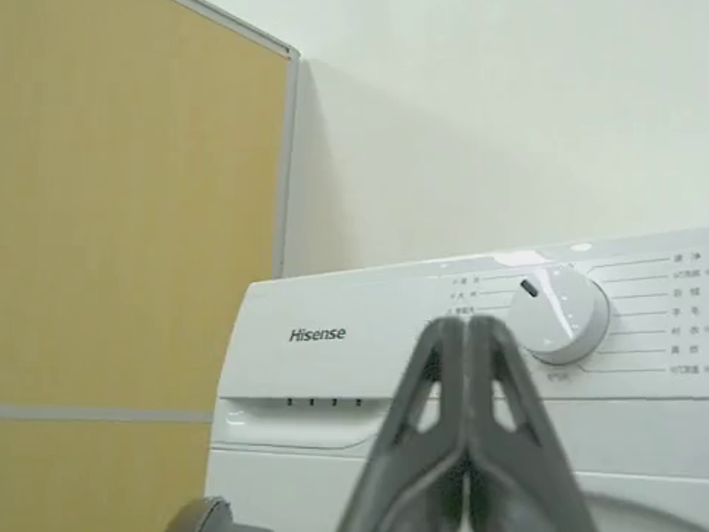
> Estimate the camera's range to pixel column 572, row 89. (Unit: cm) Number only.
93.7
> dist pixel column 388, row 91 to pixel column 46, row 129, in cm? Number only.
50.0
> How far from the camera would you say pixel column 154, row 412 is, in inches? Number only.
44.6
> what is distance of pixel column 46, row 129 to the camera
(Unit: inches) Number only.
41.8
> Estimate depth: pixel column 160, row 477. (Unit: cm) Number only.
112.6
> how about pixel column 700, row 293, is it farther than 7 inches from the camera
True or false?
True.
